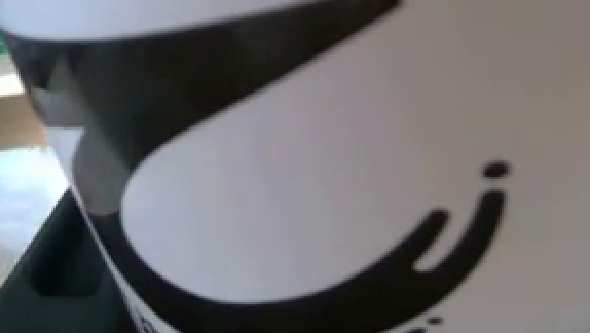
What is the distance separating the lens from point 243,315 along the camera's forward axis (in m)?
0.067

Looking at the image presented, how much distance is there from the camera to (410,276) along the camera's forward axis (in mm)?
61

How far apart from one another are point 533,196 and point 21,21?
4.5 cm

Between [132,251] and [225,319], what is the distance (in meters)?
0.011

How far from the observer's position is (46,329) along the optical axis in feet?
0.255

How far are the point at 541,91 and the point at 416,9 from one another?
12mm

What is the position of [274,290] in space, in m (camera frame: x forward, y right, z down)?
(0.064, -0.002, 0.011)

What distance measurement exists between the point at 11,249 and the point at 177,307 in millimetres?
465

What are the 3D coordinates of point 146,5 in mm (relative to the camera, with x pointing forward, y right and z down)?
(49, -11, -12)

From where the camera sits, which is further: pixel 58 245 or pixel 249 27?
pixel 58 245

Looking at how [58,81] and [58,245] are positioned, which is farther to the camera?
[58,245]

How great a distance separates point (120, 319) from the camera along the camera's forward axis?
8.1cm

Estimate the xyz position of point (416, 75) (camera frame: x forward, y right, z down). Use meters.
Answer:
(0.050, 0.009, -0.007)

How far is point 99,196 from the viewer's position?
6.5 centimetres

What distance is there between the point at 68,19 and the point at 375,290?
3.5cm

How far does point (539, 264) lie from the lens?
2.42 inches

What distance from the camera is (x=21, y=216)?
48.6cm

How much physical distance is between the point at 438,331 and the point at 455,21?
0.032 m

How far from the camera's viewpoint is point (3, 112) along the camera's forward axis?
68.8 centimetres

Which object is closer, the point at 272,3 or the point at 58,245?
the point at 272,3

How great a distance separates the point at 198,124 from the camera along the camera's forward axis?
0.054 metres
